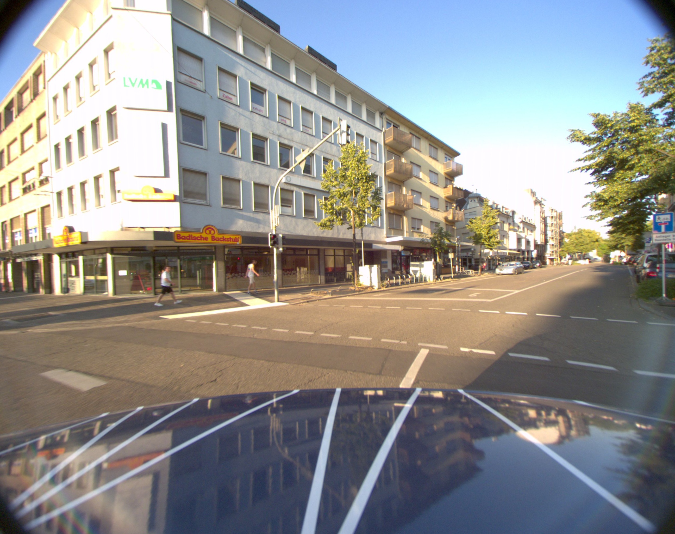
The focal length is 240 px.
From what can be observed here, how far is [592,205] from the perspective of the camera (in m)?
10.4

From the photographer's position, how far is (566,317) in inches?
279

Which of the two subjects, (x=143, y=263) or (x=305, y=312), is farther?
(x=143, y=263)

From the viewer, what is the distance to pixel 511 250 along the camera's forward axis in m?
45.6

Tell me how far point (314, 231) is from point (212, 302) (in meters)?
8.64

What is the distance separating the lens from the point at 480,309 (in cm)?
847

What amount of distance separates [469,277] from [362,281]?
13.7 metres

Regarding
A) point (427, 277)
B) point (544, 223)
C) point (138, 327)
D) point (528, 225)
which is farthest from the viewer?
point (544, 223)

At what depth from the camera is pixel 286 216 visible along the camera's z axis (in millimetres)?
15902

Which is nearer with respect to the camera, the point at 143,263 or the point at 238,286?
the point at 238,286

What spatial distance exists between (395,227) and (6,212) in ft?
116

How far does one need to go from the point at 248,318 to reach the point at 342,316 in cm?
320

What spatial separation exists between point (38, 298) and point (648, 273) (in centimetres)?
3452

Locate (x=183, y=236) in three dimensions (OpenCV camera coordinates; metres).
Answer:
(-7.04, -1.51, 10.77)

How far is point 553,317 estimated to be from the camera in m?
7.13

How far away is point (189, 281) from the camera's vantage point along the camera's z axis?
1896 centimetres

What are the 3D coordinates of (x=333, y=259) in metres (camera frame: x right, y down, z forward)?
(-0.52, -0.97, 22.23)

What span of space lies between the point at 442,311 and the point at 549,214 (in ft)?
284

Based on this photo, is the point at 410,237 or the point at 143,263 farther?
the point at 410,237

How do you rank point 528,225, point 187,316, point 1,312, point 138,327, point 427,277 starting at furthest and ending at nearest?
point 528,225 → point 427,277 → point 1,312 → point 187,316 → point 138,327

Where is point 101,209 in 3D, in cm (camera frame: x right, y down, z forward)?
(-1286, -323, 1282)

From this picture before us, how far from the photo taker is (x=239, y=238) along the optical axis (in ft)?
40.4

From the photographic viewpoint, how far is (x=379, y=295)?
527 inches
